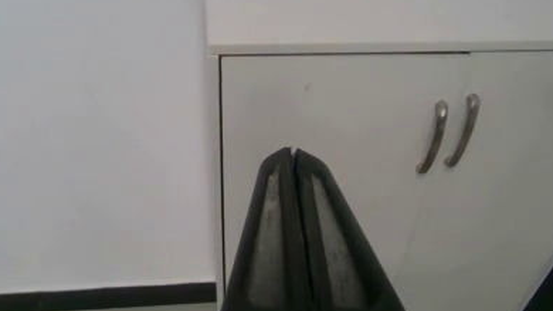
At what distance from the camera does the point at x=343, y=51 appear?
0.412 m
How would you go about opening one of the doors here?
Grip its curved metal handle firmly and pull the door gently outward.
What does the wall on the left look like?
It is a plain white wall with a dark strip running along the bottom.
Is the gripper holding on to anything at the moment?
No, nothing
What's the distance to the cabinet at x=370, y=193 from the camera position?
0.526 m
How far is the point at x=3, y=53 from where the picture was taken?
0.643 m
